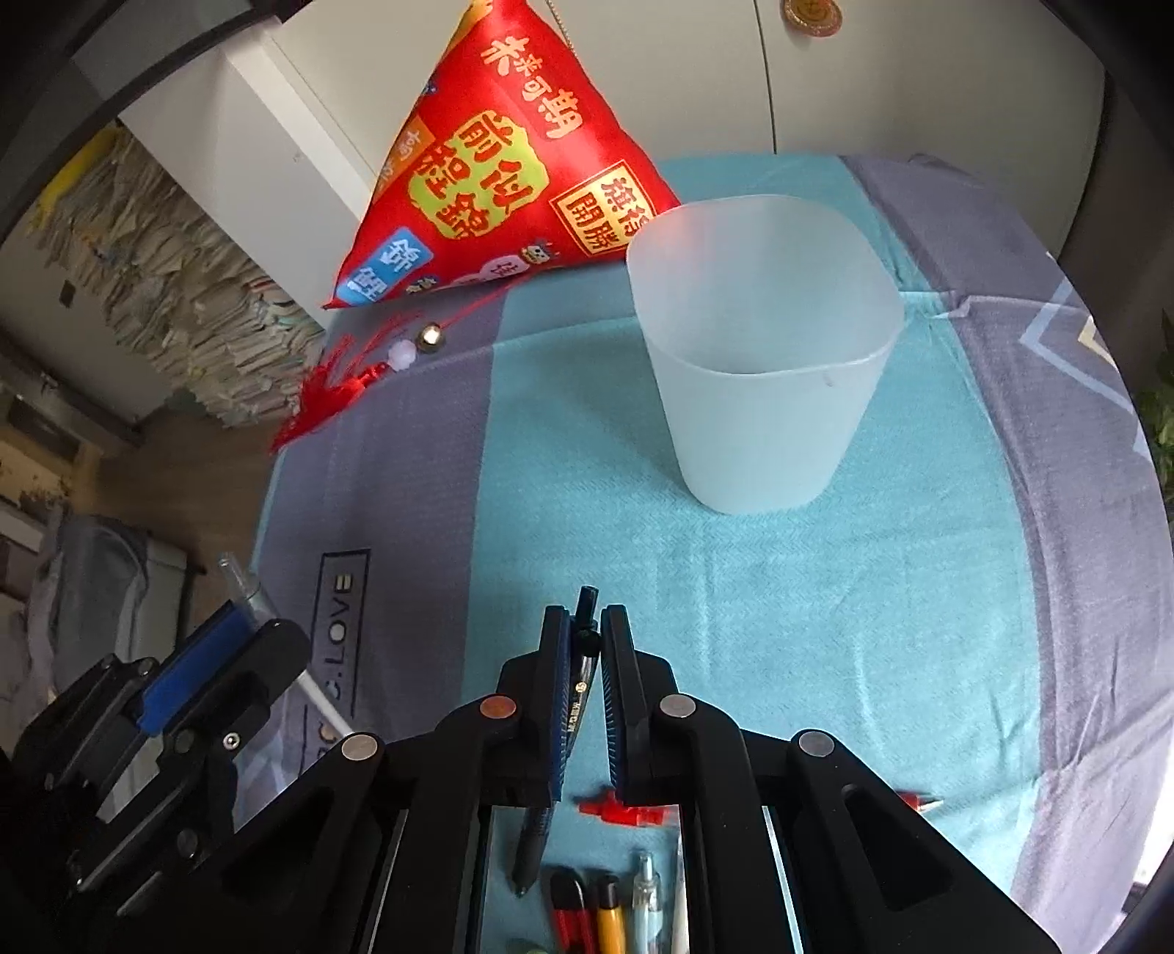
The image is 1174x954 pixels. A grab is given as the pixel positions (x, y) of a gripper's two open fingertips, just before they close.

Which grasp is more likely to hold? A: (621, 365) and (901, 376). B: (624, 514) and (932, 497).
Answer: A

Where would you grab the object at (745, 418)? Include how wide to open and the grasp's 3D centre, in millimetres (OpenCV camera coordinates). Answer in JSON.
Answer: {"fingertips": [[627, 310], [895, 406]], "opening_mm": 89, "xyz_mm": [50, -45, 120]}

